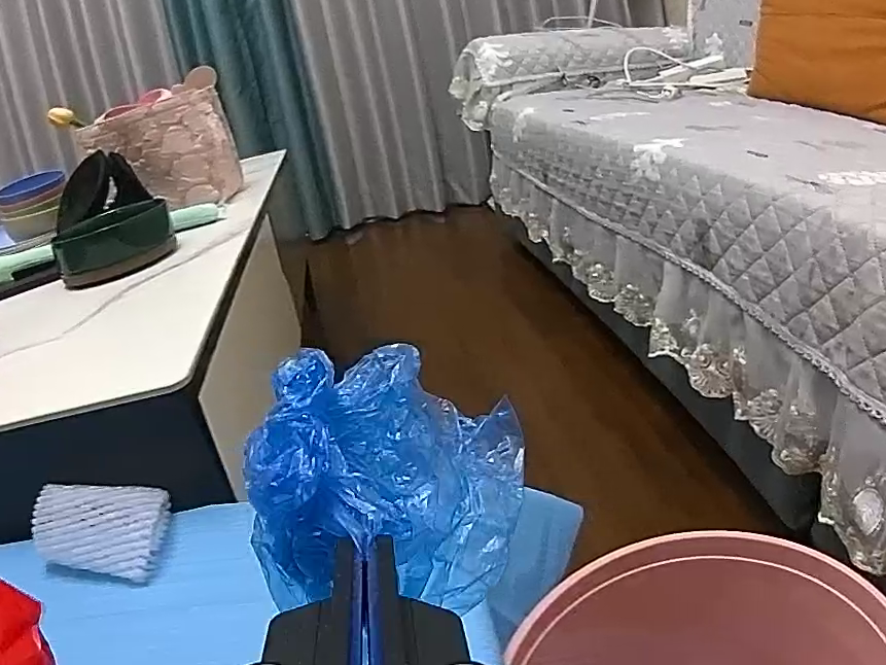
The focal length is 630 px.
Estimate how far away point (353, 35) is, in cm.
187.0
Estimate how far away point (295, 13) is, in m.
1.797
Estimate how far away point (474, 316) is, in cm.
137.5
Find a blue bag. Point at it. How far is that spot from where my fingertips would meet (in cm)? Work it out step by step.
Where the fingertips would meet: pixel (367, 580), depth: about 12.9 cm
Blue bag: pixel (364, 456), depth: about 13.8 cm
Ahead = object depth - fingertip depth = 13.8 - 12.9 = 0.9 cm
Right of the fingertips: about -0.1 cm
Down from the fingertips: about -2.5 cm
Total distance = sqrt(ahead^2 + right^2 + down^2) = sqrt(0.9^2 + (-0.1)^2 + (-2.5)^2) = 2.7 cm
